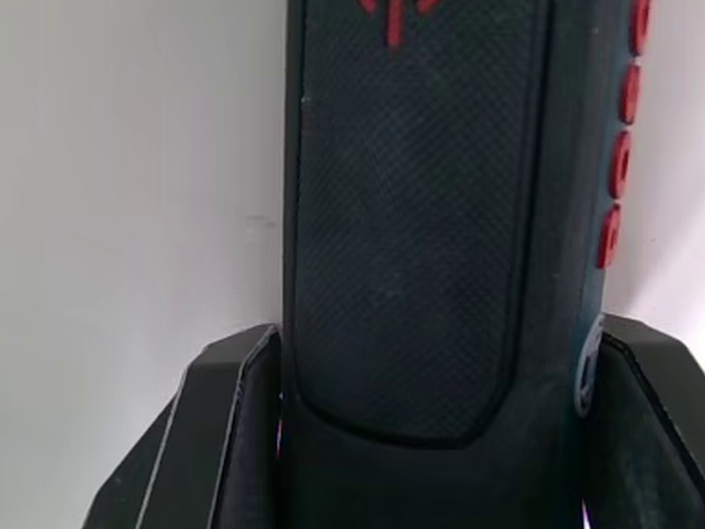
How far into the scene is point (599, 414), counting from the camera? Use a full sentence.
From the viewpoint of this photo, point (599, 414) is 8.0 cm away.
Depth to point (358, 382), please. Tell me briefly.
The image puts point (358, 382) at a depth of 7.5 cm.
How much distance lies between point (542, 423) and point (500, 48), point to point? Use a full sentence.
The direct distance between point (542, 423) and point (500, 48) works out to 3.7 cm.
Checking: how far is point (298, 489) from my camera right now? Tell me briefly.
Point (298, 489) appears at a camera distance of 8.2 cm.
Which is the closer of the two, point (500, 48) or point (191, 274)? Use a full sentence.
Of point (500, 48) and point (191, 274), the one in front from the camera's view is point (500, 48).
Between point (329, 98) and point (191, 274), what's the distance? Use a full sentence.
A string stretched from point (329, 98) to point (191, 274) would measure 3.9 cm.
